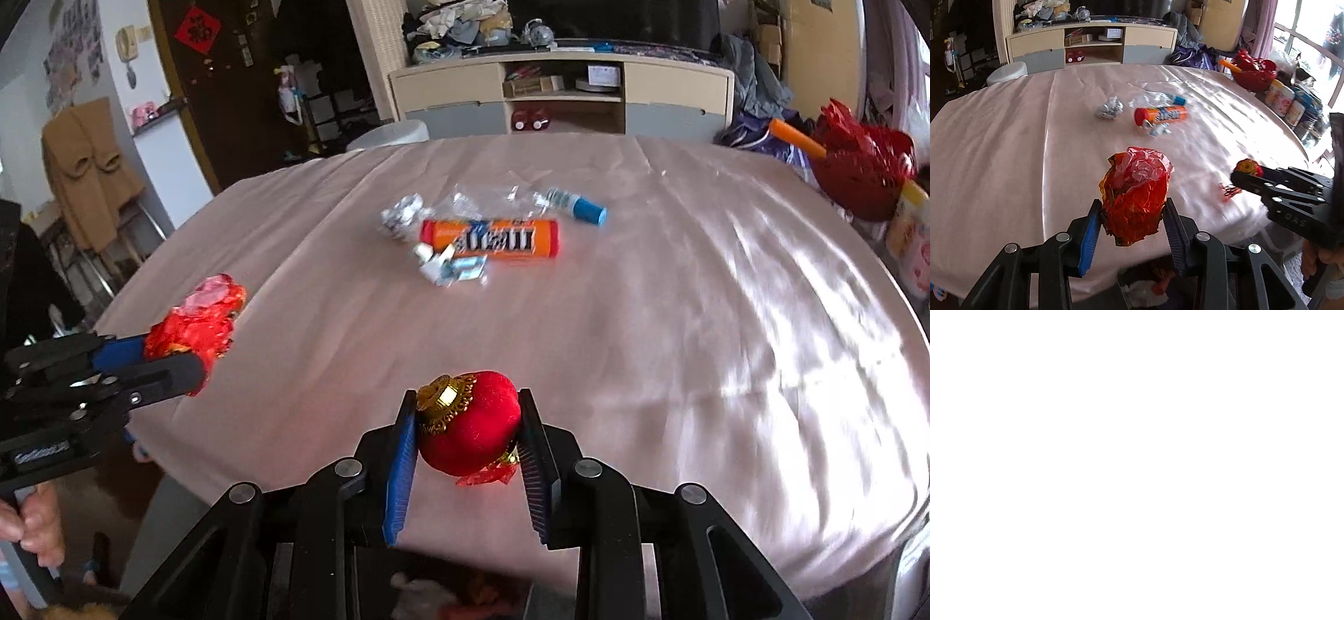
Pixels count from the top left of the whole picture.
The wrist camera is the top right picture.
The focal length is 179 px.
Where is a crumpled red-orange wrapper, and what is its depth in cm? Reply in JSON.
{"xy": [1136, 195], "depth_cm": 10.6}
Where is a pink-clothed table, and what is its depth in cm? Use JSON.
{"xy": [987, 160], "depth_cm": 21.0}
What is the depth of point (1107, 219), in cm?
10.6
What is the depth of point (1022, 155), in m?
0.226
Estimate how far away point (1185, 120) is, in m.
0.329
